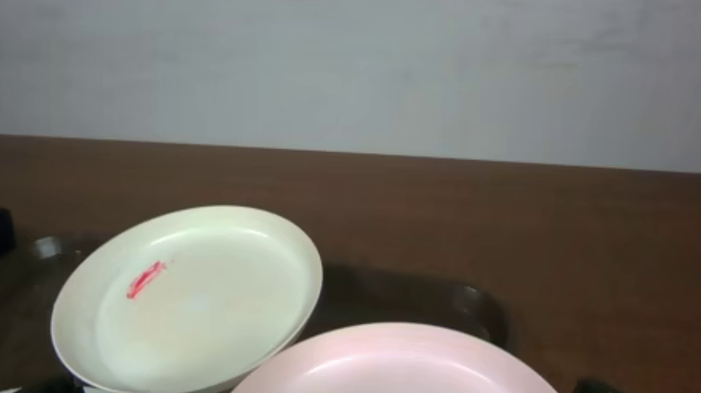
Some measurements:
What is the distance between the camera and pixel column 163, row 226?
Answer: 42.2 cm
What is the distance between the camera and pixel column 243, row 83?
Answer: 63.5 cm
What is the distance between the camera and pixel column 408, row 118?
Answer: 62.0 cm
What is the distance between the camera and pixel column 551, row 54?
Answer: 55.9 cm
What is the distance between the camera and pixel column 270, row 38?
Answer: 60.4 cm
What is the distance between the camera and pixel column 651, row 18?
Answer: 52.8 cm
